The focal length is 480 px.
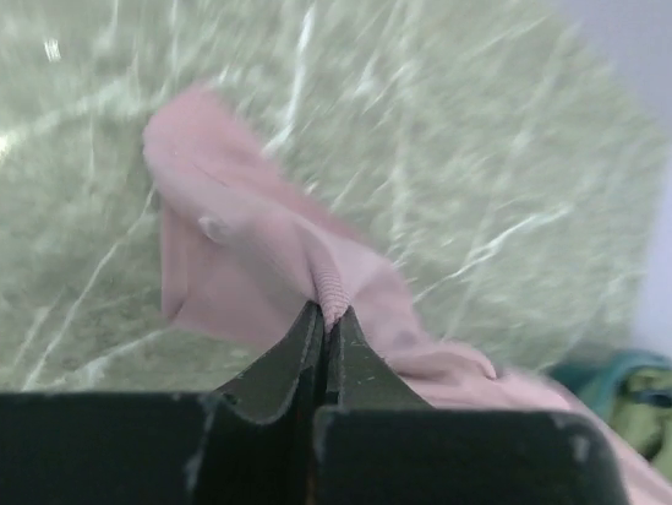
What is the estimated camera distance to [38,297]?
26.6 centimetres

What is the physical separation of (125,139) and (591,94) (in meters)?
0.543

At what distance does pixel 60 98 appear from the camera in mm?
264

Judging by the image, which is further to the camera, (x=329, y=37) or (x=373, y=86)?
(x=373, y=86)

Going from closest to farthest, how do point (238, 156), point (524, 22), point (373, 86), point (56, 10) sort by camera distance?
point (56, 10) < point (238, 156) < point (373, 86) < point (524, 22)

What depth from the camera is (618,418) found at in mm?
567

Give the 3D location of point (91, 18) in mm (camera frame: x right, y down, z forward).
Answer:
(-135, -129, 268)

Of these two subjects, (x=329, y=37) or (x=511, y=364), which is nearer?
(x=329, y=37)

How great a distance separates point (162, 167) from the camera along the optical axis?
0.287 meters

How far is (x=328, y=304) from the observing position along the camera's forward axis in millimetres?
137

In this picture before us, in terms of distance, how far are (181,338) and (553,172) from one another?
44.6cm

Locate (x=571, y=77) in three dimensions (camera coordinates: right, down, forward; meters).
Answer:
(0.274, -0.203, 0.546)

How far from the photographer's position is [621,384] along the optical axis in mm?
557

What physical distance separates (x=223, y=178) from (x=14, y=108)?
0.372 ft

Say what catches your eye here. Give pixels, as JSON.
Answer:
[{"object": "fabric", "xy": [245, 266]}]

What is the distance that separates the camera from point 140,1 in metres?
0.281

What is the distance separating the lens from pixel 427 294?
44.3 cm

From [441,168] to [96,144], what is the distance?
284 millimetres
